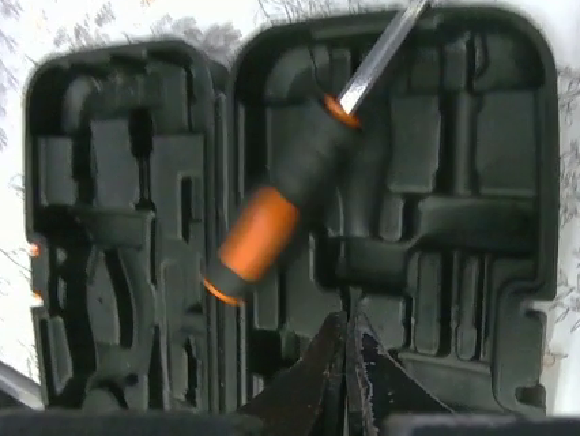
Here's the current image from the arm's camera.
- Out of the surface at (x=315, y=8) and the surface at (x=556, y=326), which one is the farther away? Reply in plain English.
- That would be the surface at (x=315, y=8).
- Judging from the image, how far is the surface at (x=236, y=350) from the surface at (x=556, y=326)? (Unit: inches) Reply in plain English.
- roughly 5.9 inches
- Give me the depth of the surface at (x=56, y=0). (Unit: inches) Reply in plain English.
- 14.3 inches or so.
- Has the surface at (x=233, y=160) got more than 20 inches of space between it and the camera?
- no
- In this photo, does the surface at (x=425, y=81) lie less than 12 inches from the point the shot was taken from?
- yes
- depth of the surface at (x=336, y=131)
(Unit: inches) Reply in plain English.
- Somewhere near 8.7 inches.
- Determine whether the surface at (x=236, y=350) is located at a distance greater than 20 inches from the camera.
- no
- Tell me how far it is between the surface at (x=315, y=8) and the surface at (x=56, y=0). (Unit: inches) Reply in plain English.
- Just about 7.5 inches.
